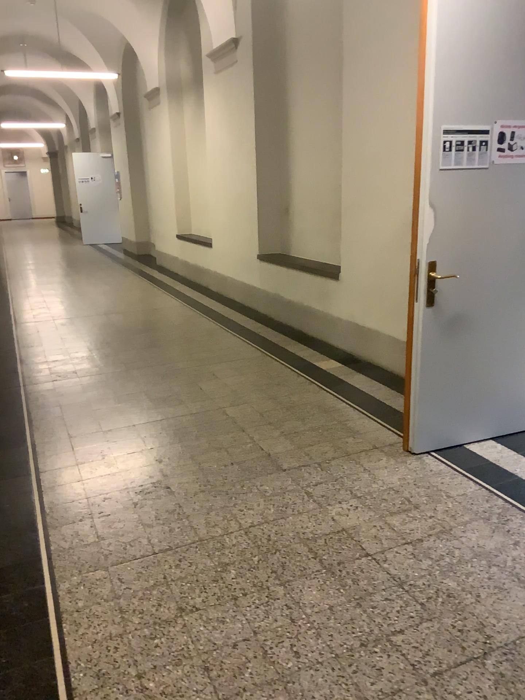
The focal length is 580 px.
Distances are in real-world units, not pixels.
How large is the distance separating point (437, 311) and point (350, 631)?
1677 mm

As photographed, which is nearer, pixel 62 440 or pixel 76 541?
pixel 76 541

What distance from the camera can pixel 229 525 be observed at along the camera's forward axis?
8.66 feet

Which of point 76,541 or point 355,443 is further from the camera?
point 355,443

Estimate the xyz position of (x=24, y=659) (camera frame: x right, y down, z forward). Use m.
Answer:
(-0.78, 1.04, 1.92)

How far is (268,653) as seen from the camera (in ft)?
6.30

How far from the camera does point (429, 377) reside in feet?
10.3

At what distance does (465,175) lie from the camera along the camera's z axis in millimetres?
2967

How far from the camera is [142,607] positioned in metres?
2.14

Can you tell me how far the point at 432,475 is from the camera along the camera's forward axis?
9.88 ft

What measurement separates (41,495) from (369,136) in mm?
3467

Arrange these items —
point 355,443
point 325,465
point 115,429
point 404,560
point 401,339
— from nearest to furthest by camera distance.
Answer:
1. point 404,560
2. point 325,465
3. point 355,443
4. point 115,429
5. point 401,339

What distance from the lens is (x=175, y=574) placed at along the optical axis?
90.9 inches

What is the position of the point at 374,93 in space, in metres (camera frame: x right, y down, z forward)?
(0.85, -1.88, 4.38)

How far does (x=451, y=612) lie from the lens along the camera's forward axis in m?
2.06

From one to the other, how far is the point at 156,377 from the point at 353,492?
7.11 ft

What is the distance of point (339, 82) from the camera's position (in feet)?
16.1

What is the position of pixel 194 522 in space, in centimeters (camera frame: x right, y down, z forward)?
(-31, 82, 267)

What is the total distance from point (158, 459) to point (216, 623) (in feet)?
4.42

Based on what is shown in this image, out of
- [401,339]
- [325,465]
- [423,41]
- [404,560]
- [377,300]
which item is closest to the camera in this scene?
[404,560]

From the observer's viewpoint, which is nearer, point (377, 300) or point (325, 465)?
point (325, 465)

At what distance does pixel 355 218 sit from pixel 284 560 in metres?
3.24

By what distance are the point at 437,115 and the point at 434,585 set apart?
2.11 m
